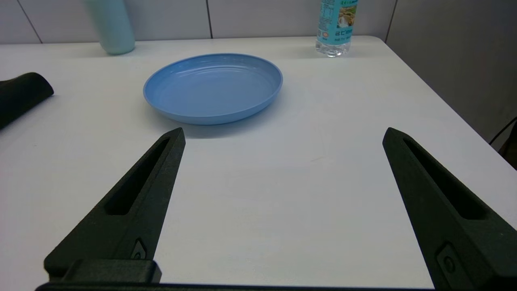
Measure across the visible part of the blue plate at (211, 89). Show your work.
Real size ≈ 19.3 cm
Edge pixels: (144, 95), (281, 83)
Size in pixels = √((281 - 144)² + (95 - 83)²) = 138 px
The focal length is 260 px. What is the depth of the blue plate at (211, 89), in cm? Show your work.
Depth = focal length × real size / size in pixels = 260 × 19.3 / 138 = 36.4 cm
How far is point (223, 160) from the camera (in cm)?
27.6
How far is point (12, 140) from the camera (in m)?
0.317
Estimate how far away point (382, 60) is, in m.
0.487
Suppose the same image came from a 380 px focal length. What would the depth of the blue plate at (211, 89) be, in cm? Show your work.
Depth = focal length × real size / size in pixels = 380 × 19.3 / 138 = 53.1 cm
